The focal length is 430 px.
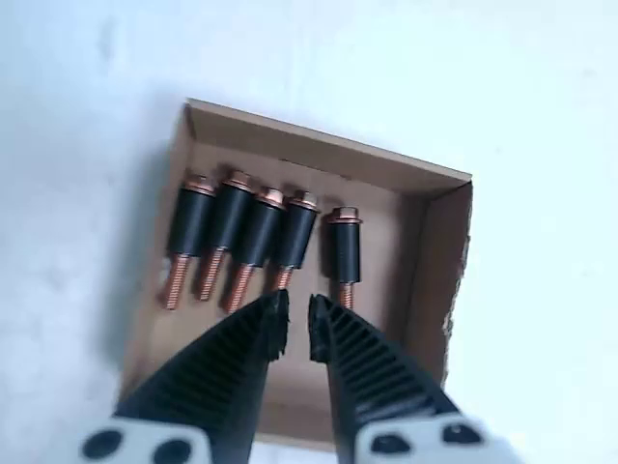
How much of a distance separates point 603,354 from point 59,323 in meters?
0.333

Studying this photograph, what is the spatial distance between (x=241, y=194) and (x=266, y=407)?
113 millimetres

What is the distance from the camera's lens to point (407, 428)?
7.8cm

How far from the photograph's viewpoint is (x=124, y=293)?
0.236m

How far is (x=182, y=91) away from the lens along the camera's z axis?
0.247m

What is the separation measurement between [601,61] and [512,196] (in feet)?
0.394

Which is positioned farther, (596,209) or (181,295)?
(596,209)

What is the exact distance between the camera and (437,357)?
0.741ft

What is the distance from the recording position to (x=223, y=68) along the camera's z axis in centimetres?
25.2

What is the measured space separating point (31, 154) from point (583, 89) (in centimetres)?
34.4

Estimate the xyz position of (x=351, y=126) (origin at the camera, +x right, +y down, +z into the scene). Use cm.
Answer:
(2.0, -6.5, 26.5)

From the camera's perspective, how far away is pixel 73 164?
23.4 cm

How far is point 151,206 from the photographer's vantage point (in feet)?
0.787

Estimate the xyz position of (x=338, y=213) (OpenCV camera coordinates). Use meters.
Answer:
(0.012, -0.011, 0.246)

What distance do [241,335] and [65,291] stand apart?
0.540 feet

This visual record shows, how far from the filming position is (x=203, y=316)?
239mm

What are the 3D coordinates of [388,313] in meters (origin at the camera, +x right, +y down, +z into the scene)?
(0.042, 0.049, 0.260)

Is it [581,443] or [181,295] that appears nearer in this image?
[181,295]

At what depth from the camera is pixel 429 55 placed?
278 millimetres

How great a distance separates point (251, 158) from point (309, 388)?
5.31 inches
